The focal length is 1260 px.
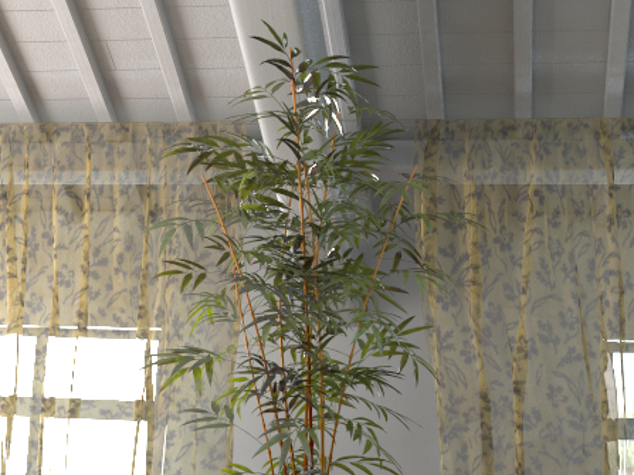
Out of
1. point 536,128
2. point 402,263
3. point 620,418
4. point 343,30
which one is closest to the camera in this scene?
point 343,30

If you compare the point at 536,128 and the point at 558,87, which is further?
the point at 536,128

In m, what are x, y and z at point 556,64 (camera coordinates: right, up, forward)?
(1.13, 0.82, 5.97)

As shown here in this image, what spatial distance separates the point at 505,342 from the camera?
1224cm

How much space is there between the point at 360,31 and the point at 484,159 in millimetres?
6320

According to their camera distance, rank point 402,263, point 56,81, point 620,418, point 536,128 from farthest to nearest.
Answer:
point 536,128 → point 620,418 → point 402,263 → point 56,81

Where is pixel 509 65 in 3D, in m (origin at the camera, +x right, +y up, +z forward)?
(0.92, 0.82, 6.01)

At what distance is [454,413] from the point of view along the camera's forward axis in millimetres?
12129

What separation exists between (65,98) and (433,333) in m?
5.93

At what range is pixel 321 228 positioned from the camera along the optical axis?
4680 millimetres

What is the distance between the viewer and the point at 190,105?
6425 millimetres

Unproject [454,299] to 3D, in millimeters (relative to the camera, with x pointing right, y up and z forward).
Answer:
(1371, -623, 12535)

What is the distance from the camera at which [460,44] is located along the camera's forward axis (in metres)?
5.93

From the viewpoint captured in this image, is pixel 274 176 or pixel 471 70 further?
pixel 471 70

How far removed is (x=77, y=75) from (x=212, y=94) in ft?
2.27

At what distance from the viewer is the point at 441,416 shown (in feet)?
38.0

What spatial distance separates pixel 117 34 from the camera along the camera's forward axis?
613 centimetres

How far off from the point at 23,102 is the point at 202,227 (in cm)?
210

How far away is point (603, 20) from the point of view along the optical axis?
5.72 m

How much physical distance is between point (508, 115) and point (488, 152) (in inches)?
244

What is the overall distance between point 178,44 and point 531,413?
669 cm

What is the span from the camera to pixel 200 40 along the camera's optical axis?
610cm

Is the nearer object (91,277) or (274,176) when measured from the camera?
(274,176)
